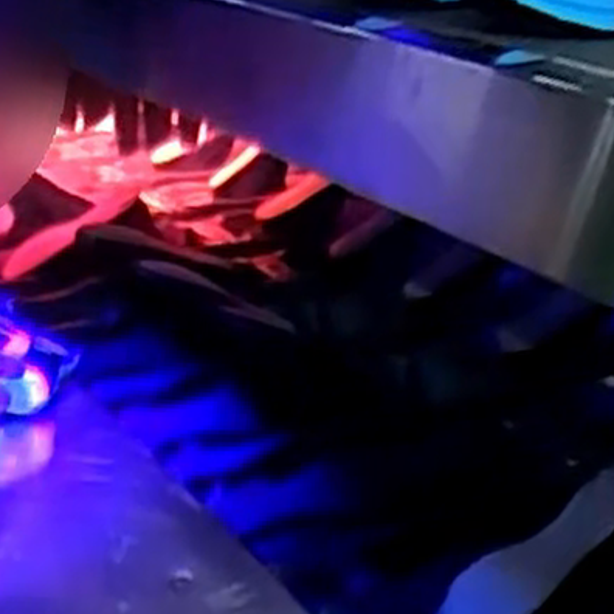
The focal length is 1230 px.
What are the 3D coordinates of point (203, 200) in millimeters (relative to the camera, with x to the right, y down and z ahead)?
(-178, -185, 2149)

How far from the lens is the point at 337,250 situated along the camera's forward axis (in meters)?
1.795

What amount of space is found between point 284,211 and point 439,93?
1.363 metres

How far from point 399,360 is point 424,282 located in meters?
0.206

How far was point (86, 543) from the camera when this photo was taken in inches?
39.57

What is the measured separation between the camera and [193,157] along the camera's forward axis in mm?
2213

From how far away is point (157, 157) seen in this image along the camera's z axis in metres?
2.188

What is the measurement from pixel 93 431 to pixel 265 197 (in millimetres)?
906

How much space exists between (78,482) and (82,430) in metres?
0.136

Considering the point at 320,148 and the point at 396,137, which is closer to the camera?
the point at 396,137

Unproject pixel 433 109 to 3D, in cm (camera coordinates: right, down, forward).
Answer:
(6.9, -10.7, 66.3)

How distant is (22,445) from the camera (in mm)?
1201

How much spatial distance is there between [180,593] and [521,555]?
274mm

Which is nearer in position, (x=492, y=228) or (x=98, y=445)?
(x=492, y=228)

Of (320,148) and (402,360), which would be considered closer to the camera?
(320,148)

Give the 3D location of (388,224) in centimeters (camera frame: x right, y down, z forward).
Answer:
(11.7, -12.0, 176.6)

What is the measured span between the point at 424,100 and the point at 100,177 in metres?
1.622

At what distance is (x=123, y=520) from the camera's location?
3.378ft

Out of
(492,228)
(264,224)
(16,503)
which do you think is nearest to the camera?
(492,228)

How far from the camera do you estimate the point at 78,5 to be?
1.069 meters

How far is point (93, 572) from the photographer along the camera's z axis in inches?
38.25

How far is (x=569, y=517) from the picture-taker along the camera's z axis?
100.2 centimetres

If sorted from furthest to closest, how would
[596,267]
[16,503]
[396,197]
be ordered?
1. [16,503]
2. [396,197]
3. [596,267]
